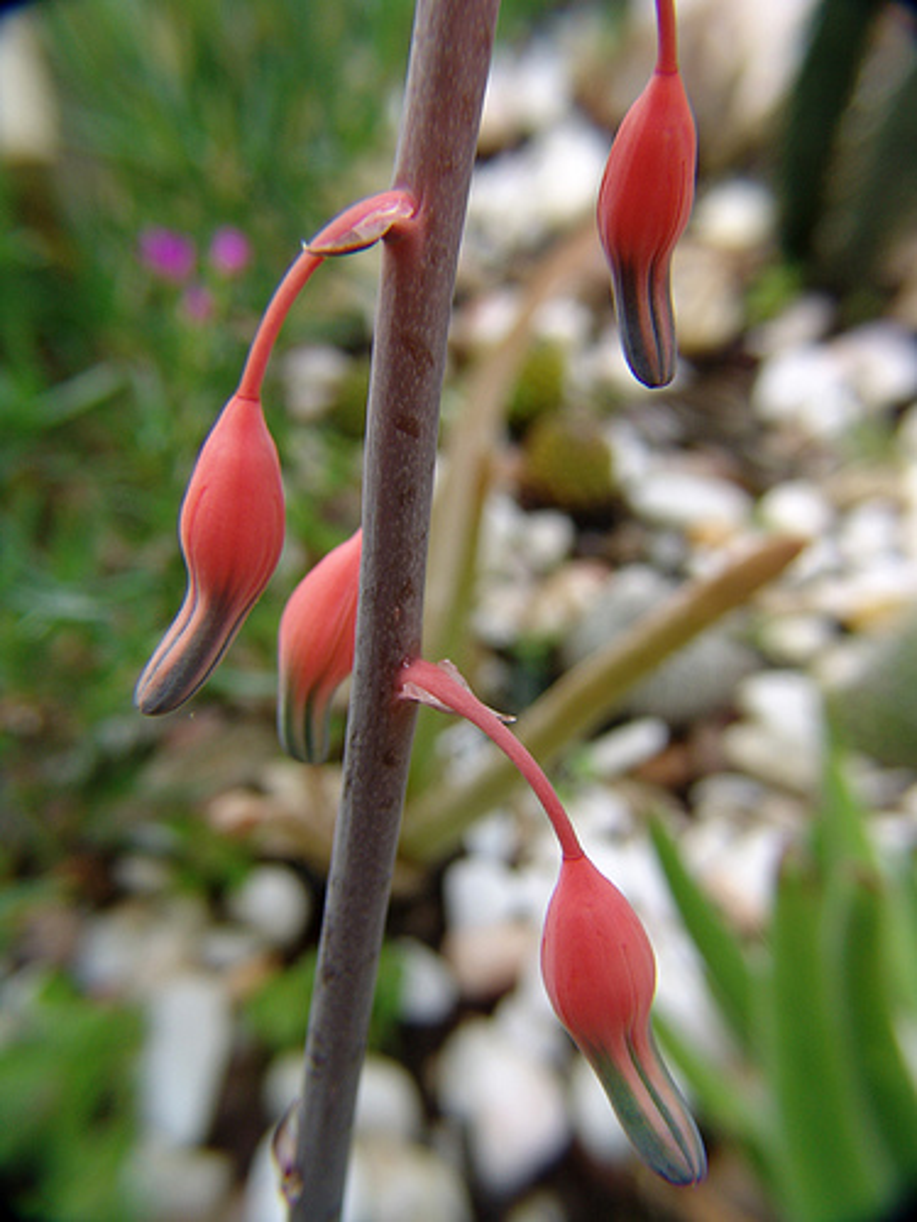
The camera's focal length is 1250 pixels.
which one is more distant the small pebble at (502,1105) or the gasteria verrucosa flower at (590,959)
the small pebble
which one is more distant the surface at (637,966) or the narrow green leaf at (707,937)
the narrow green leaf at (707,937)
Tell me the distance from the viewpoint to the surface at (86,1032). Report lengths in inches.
~7.5 inches
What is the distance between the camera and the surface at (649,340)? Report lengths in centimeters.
~9.7 centimeters
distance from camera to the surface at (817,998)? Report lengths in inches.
~6.4 inches
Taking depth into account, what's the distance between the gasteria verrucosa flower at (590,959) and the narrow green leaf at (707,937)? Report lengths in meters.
~0.102 meters
